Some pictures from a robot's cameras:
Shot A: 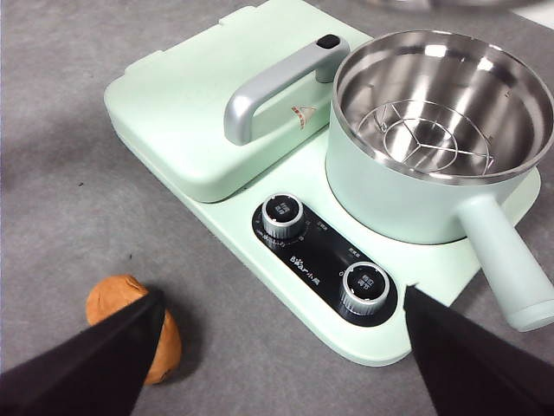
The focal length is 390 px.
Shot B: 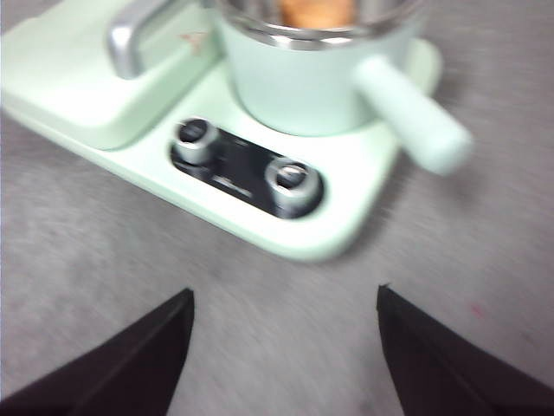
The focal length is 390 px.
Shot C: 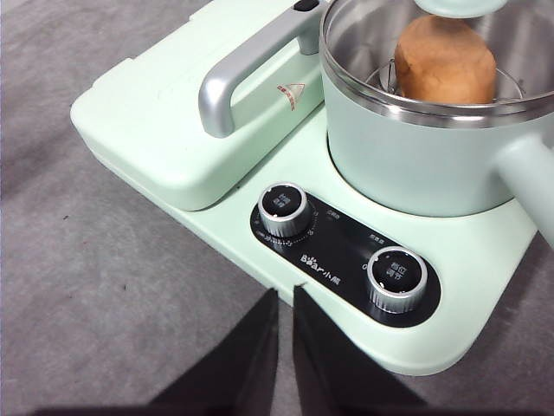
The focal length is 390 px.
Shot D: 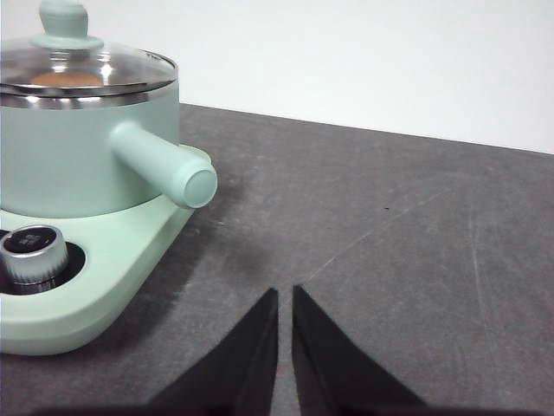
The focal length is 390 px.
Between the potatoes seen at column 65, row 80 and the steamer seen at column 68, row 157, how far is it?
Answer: 4.9 cm or so.
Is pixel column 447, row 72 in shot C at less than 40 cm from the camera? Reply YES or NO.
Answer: YES
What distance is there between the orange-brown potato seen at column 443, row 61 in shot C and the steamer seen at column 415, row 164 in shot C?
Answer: Around 5.9 cm.
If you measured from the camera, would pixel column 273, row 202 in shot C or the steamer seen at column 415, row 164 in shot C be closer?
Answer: The steamer seen at column 415, row 164 in shot C, it seems.
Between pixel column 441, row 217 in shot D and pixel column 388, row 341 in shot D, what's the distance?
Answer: Looks like 22.0 cm.
